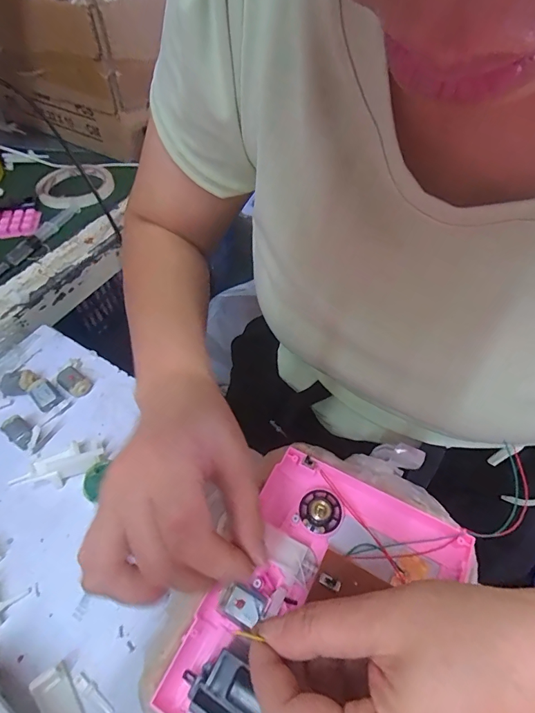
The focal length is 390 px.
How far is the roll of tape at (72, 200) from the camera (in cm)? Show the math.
Edges: (34, 188), (115, 185)
True size ≈ 11.1 cm
Apparent size = sqrt((115 - 34)^2 + (188 - 185)^2) = 81 px
Distance from the camera = focal length * true size / apparent size = 390 * 11.1 / 81 = 53.4 cm
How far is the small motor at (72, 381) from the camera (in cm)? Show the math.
Edges: (60, 371), (88, 393)
True size ≈ 3.2 cm
Apparent size = sqrt((88 - 60)^2 + (393 - 371)^2) = 36 px
Distance from the camera = focal length * true size / apparent size = 390 * 3.2 / 36 = 34.7 cm
